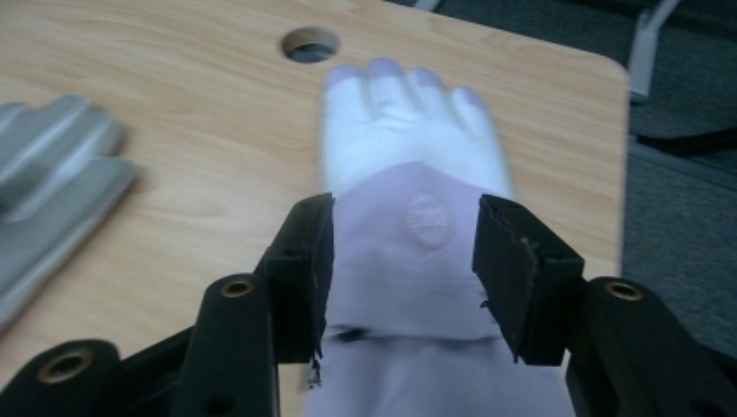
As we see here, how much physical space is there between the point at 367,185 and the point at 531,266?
0.416 ft

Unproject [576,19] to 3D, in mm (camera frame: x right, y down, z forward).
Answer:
(773, -698, 1390)

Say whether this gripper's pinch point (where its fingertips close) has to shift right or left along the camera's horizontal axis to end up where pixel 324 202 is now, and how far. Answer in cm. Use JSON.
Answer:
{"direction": "left", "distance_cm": 2.0}

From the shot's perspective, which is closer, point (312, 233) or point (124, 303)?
point (312, 233)

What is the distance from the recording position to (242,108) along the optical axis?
0.900ft

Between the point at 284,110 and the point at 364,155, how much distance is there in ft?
0.332

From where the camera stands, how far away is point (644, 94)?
118.5 centimetres

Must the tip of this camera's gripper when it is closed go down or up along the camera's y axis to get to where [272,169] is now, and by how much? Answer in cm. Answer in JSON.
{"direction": "up", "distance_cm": 3.2}

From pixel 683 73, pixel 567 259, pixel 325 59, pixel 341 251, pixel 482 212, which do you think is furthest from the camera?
pixel 683 73

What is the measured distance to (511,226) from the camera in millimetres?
83

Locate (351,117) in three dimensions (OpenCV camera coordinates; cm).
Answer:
(-0.9, -5.3, 22.2)

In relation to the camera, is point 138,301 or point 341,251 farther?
point 138,301

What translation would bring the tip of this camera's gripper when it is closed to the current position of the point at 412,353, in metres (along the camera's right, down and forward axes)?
(0.010, 0.053, 0.043)

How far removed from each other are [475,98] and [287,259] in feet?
0.699

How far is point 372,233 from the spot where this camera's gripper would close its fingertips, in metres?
0.069

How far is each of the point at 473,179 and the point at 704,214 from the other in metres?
1.157

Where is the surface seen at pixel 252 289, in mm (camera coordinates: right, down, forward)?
(-21, 15, 68)

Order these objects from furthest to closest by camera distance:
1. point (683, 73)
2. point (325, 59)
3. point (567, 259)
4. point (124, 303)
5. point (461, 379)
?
point (683, 73)
point (325, 59)
point (124, 303)
point (461, 379)
point (567, 259)

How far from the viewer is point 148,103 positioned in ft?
0.900

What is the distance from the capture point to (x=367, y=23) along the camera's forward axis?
333 millimetres

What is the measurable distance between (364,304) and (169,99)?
222 millimetres

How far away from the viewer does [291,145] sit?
25.7cm

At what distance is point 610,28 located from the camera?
136.6cm

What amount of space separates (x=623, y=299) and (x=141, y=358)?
81mm

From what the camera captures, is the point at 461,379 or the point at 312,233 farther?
the point at 461,379

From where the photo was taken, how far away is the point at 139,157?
24.8 cm

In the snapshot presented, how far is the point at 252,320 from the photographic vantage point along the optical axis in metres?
0.060
